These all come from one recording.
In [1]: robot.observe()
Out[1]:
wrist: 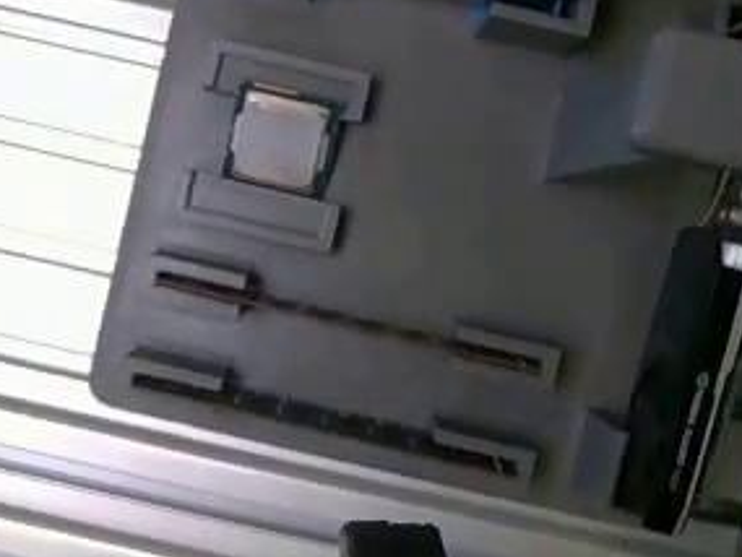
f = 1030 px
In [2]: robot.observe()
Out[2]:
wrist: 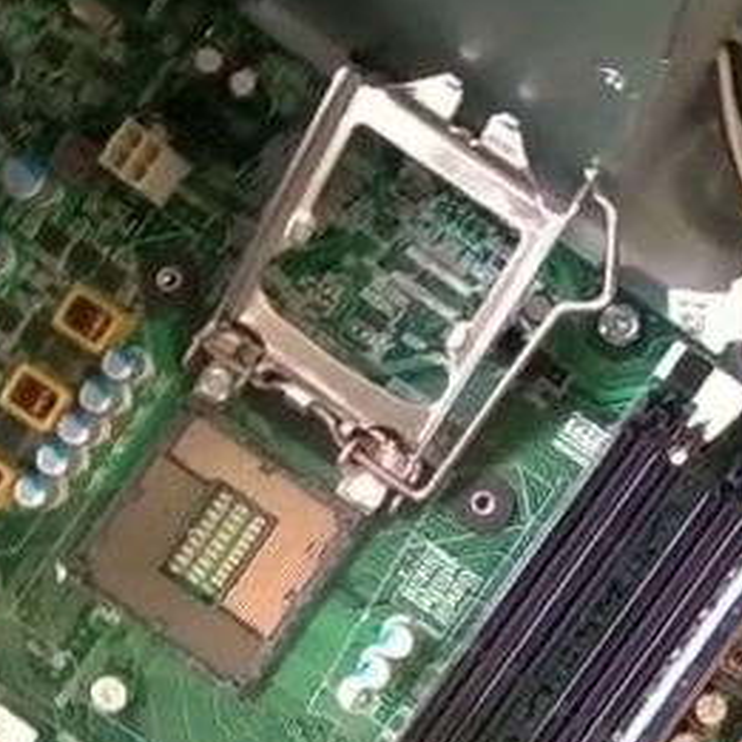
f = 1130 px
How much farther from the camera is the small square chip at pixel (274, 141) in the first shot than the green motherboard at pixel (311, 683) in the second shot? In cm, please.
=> 14.2cm
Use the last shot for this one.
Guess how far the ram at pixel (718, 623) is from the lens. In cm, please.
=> Approx. 20.7cm
